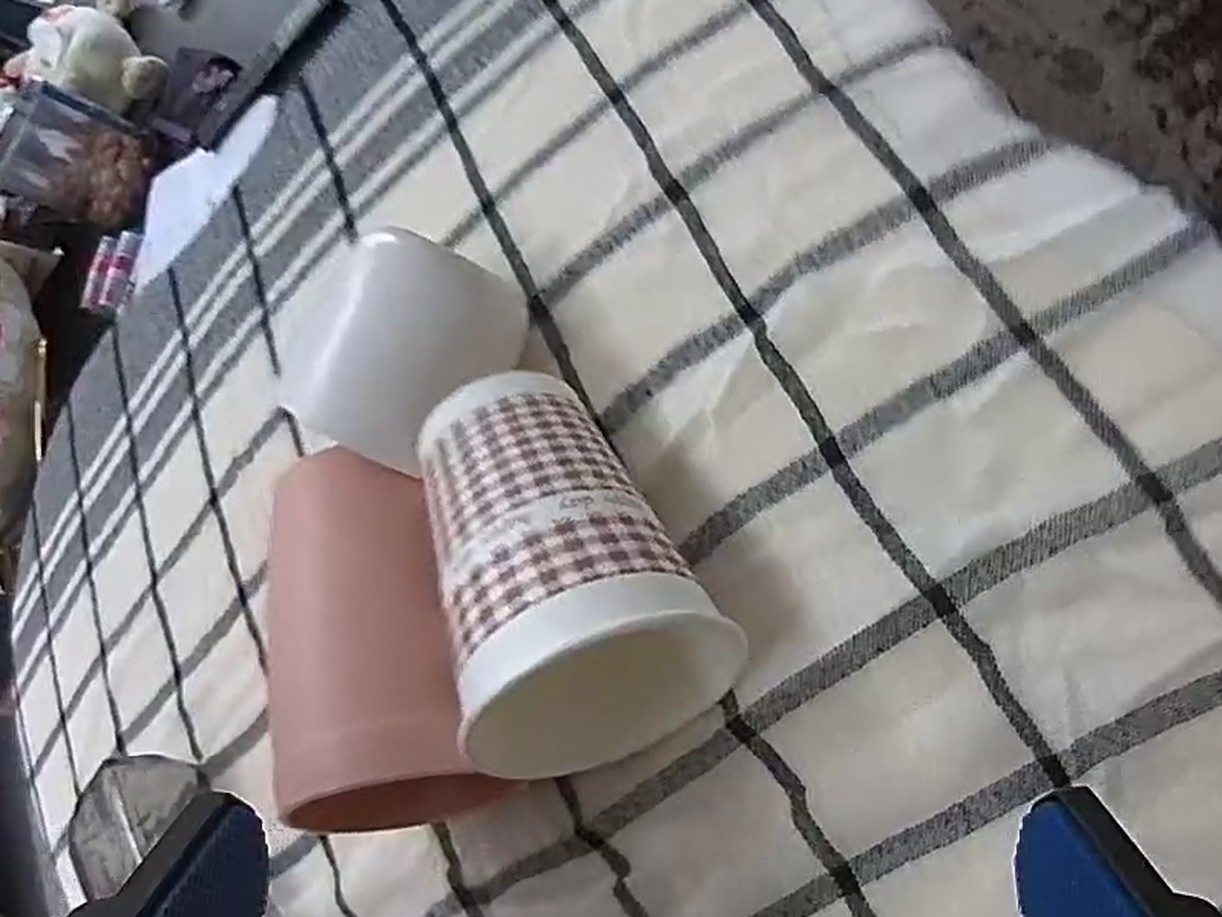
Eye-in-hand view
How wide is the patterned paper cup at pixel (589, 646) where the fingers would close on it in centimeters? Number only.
5.9

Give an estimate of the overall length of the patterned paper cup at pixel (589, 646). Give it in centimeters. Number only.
10.3

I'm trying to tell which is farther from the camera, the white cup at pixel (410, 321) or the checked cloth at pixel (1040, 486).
white cup

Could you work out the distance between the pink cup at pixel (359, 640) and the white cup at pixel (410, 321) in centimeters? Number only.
9.2

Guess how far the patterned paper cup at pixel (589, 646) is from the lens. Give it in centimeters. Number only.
20.0

